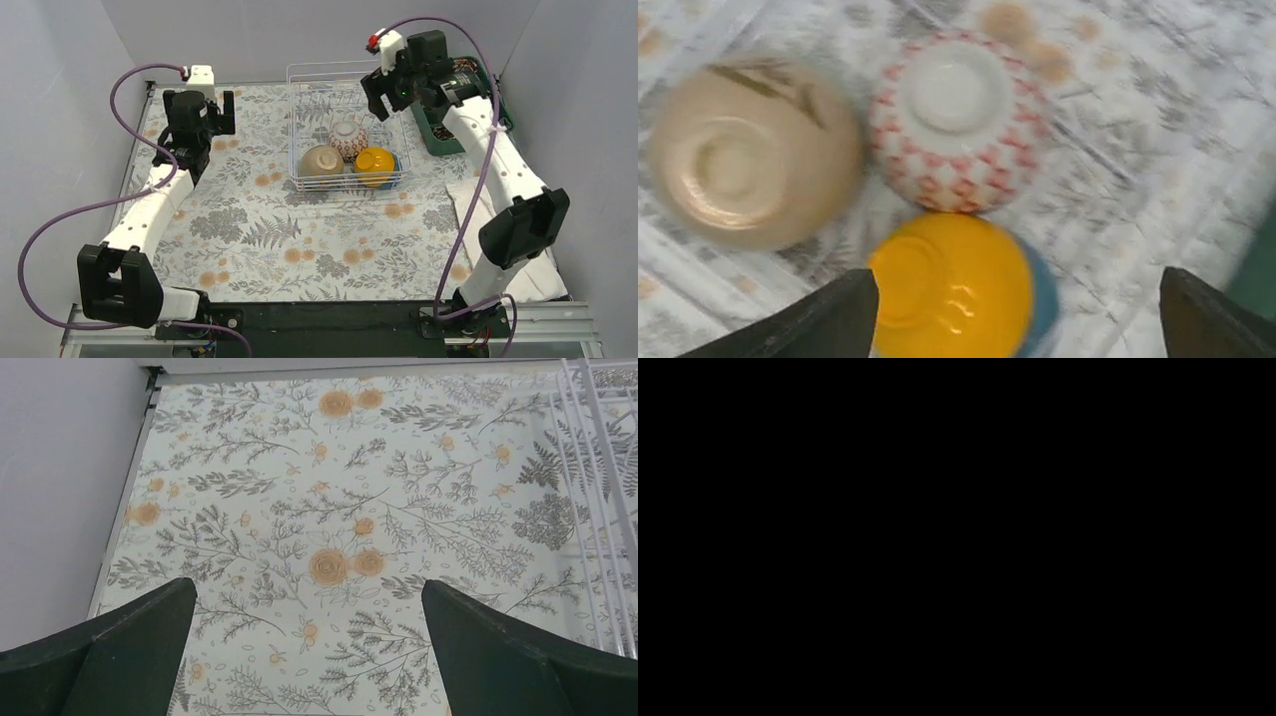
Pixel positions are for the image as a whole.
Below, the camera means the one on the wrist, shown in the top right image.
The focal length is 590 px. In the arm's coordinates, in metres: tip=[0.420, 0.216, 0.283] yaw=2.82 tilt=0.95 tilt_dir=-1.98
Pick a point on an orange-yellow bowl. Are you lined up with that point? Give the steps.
Orange-yellow bowl: pixel (950, 295)
Spot straight below the gripper: (978, 262)
Gap right in the image ≈ -0.015 m
Gap up in the image ≈ -0.018 m
Image right, in the arm's axes = (cos(yaw), sin(yaw)) = (cos(2.82), sin(2.82)) = (-0.949, 0.316)
Image up, in the arm's axes = (-sin(yaw), cos(yaw)) = (-0.316, -0.949)
Move = gap right * image right + gap up * image up = -0.015 * (-0.949, 0.316) + (-0.018) * (-0.316, -0.949) = (0.020, 0.012) m
Target = tip + move = (0.420, 0.216) + (0.020, 0.012) = (0.440, 0.228) m
Length of the move = sqrt(0.020^2 + 0.012^2) = 0.023 m
Lined up (within 0.02 m)? 0.023 >= 0.02, so no
